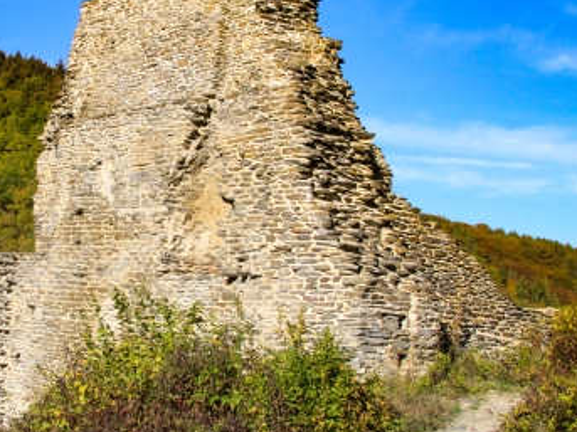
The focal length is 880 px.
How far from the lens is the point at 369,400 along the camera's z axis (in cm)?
861

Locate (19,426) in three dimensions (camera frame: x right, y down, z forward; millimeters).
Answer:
(-3027, 2388, 9637)

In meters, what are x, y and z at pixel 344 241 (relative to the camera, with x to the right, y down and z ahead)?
(0.58, 0.27, 9.67)

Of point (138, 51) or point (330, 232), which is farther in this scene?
point (138, 51)

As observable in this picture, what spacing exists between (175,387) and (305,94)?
387 cm

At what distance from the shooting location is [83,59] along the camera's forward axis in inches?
489

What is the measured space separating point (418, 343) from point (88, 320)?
13.6 ft

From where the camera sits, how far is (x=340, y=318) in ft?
30.9

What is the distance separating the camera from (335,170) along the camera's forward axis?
33.6 ft

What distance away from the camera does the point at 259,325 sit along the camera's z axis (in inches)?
387

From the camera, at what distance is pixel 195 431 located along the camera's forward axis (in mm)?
7796

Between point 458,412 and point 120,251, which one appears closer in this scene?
point 458,412

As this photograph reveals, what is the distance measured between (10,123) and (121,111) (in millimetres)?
36633

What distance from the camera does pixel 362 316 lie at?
942 cm

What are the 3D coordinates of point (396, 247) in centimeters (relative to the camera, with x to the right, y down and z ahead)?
(120, 36, 1041)

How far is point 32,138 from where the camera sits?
44542mm

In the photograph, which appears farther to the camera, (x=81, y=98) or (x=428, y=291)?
(x=81, y=98)

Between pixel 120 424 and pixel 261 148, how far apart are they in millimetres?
3677

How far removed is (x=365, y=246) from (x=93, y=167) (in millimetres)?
4010

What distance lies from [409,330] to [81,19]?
6.57m

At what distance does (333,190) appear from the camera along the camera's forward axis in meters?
10.1
